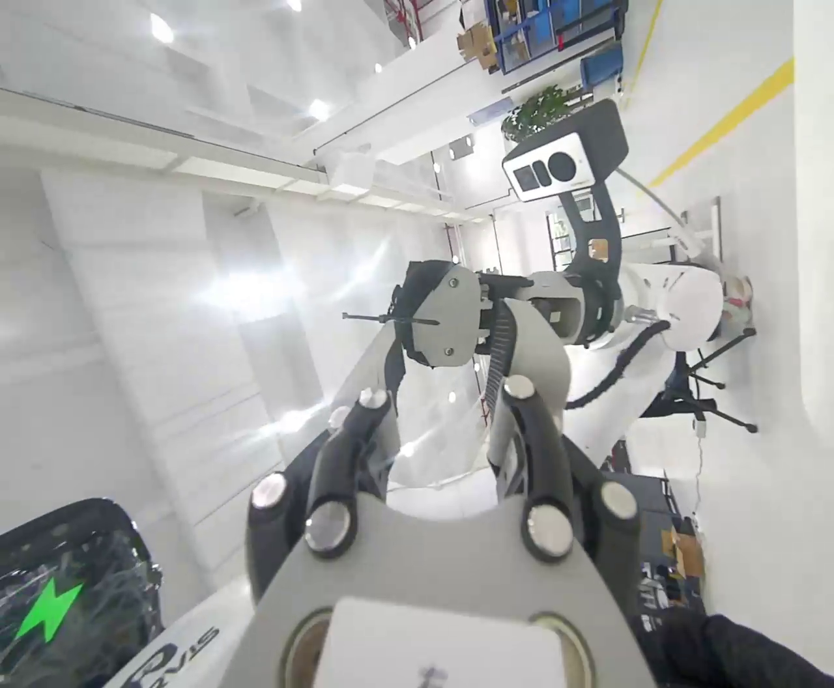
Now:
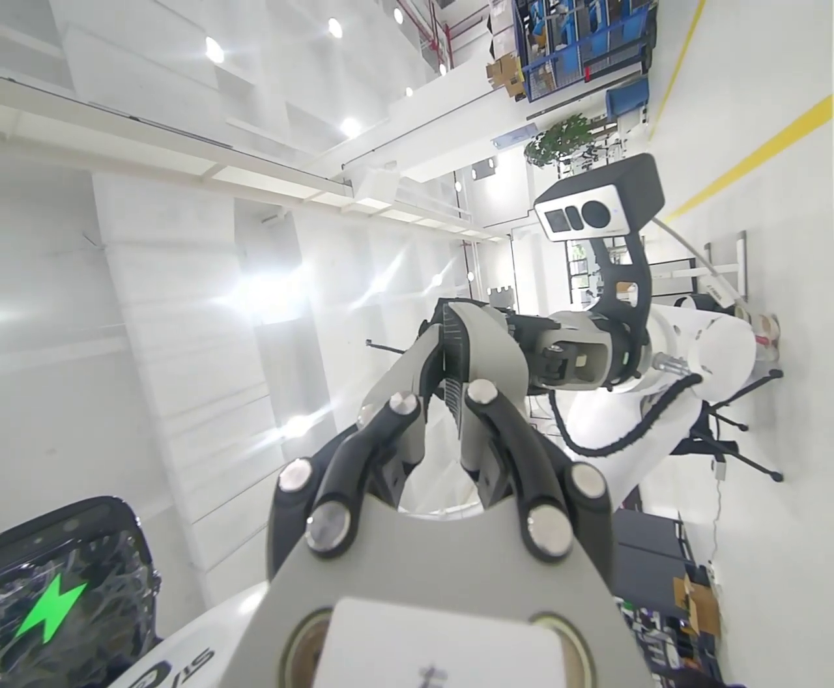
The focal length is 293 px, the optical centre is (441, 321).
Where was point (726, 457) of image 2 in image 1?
[705, 415]
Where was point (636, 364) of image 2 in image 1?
[609, 319]
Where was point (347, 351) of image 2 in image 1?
[336, 344]
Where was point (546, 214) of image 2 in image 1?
[515, 172]
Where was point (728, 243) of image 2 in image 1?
[704, 210]
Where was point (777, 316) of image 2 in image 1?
[750, 278]
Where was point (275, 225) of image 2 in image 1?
[248, 218]
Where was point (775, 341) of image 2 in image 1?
[748, 302]
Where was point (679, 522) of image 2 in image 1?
[665, 480]
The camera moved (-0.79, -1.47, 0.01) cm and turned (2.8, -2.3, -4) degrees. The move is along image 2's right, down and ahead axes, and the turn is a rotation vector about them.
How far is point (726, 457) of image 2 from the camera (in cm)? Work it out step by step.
Match in image 1: (705, 415)
Lens distortion: small
Without the rotation = (705, 415) rotated by (-2.8, 2.3, 4) degrees = (724, 455)
Disparity in x = 724 - 726 = -2 px, too small to triangulate
Depth by eye: about 257.1 cm
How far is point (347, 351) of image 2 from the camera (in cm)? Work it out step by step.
Match in image 1: (336, 344)
Lens distortion: small
Without the rotation = (336, 344) rotated by (-2.8, 2.3, 4) degrees = (347, 351)
Disparity in x = 347 - 347 = 0 px, too small to triangulate
Depth by eye: about 470.0 cm
